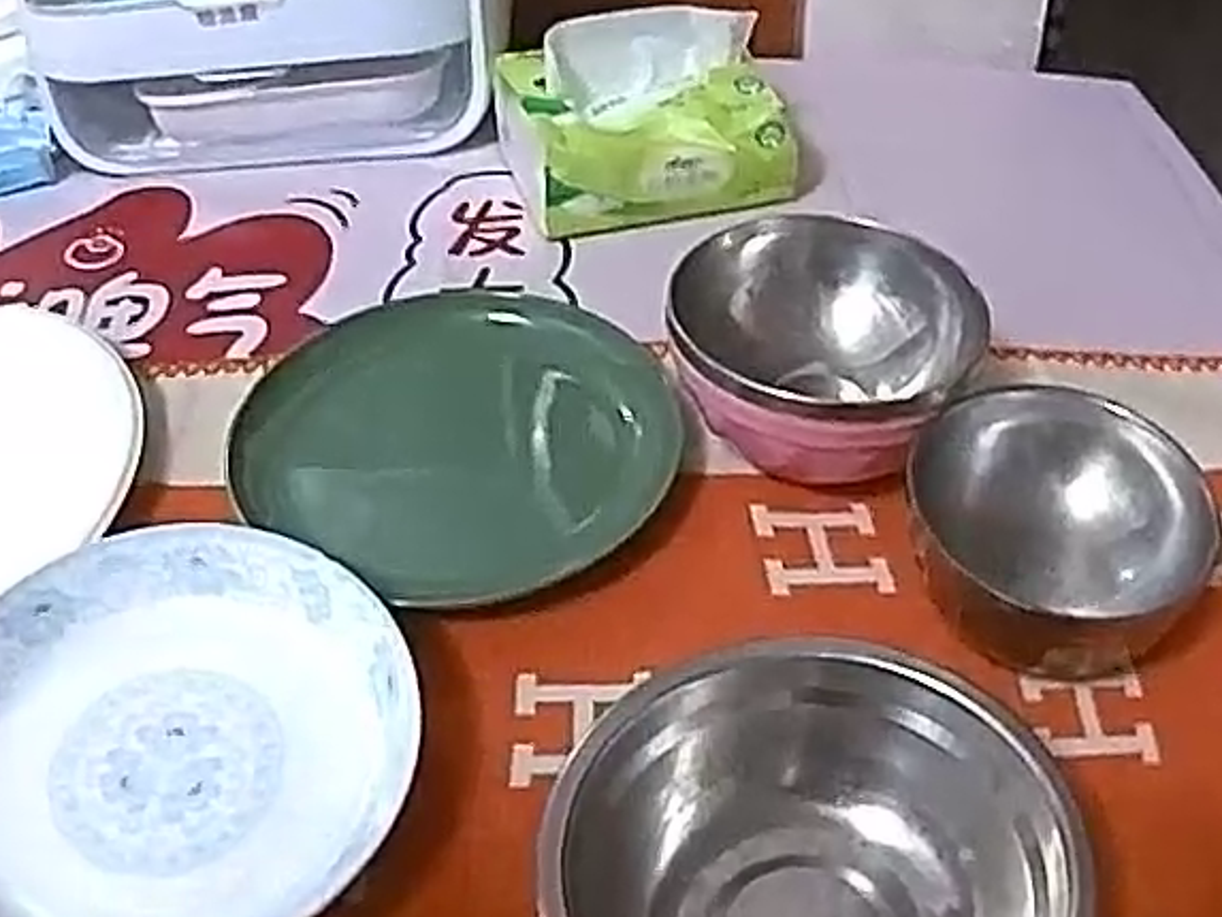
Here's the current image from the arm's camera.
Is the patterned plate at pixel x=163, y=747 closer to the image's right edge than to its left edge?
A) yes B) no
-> B
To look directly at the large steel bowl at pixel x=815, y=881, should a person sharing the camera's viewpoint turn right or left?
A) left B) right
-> B
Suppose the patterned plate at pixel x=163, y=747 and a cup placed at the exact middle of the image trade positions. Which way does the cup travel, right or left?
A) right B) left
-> B
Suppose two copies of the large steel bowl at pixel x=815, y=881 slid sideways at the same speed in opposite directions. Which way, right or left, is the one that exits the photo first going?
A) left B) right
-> B
